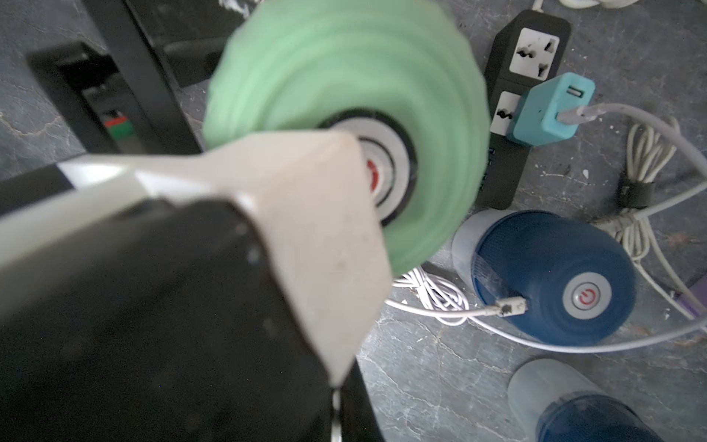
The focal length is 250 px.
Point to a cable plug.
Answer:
(509,307)

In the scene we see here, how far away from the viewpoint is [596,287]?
167 mm

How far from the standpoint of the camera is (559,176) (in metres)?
0.272

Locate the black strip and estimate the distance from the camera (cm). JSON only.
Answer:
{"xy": [509, 49], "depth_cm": 22.6}

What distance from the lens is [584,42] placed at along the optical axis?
254 millimetres

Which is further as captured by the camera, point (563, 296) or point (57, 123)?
point (57, 123)

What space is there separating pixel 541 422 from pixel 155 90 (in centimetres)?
36.8

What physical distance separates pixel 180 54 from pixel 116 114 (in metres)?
0.027

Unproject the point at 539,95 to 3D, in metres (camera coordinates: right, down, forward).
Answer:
(0.146, -0.092, 0.204)

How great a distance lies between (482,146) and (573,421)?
0.952ft

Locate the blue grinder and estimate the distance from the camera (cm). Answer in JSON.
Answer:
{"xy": [548, 276], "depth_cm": 16.7}

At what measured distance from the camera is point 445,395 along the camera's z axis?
0.304m

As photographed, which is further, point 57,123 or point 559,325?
point 57,123

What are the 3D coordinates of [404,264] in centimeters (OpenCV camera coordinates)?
(1.5, 1.2, 7.4)

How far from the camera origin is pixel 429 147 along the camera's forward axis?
62 millimetres

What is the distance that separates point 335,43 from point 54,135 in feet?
1.262

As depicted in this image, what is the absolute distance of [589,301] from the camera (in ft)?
0.551

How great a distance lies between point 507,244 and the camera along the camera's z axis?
0.633ft

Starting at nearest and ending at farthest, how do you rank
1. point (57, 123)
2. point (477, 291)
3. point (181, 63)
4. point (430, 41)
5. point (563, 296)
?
point (430, 41)
point (181, 63)
point (563, 296)
point (477, 291)
point (57, 123)

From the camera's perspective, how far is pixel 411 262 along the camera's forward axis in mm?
74
